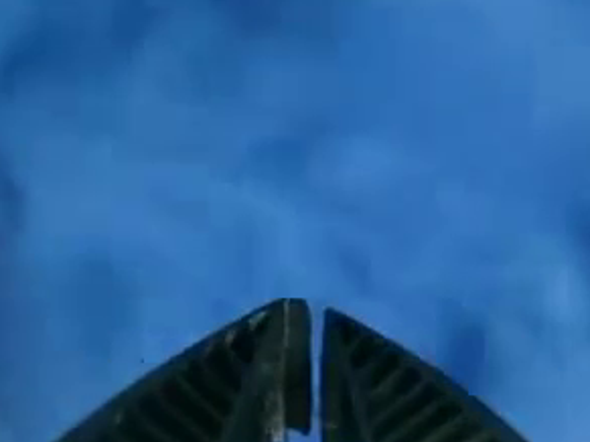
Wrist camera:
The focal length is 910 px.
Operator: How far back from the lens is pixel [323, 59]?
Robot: 0.164 m
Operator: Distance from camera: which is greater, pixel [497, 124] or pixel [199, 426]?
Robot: Pixel [497, 124]
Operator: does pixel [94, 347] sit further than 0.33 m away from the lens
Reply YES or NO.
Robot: NO
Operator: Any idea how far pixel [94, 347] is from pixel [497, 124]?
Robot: 0.086 m
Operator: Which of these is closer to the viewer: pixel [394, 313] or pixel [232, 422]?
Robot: Pixel [232, 422]
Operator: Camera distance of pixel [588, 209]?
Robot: 0.170 m
